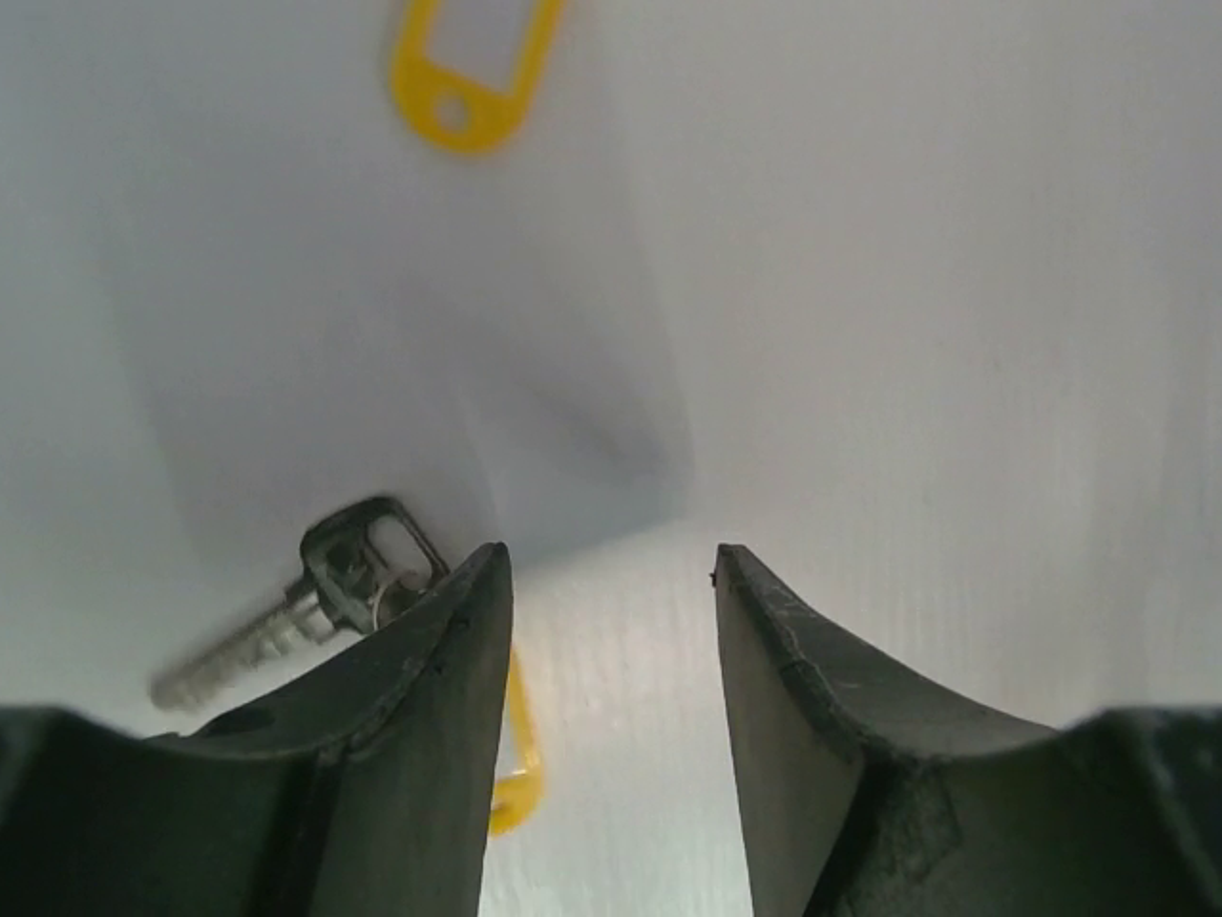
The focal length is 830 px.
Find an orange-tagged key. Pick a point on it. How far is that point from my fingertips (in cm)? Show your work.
Where the fingertips would meet: pixel (611, 561), depth ≈ 14.9 cm
Orange-tagged key: pixel (463, 96), depth ≈ 13.4 cm
Forward = object depth − fingertip depth = 13.4 − 14.9 = -1.5 cm
Right of the fingertips ≈ -2.4 cm
Down from the fingertips ≈ -7.7 cm
Total distance = √(forward² + right² + down²) = √((-1.5)² + (-2.4)² + (-7.7)²) = 8.2 cm
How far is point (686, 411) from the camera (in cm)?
16.0
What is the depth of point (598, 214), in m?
0.145
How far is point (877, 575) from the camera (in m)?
0.184
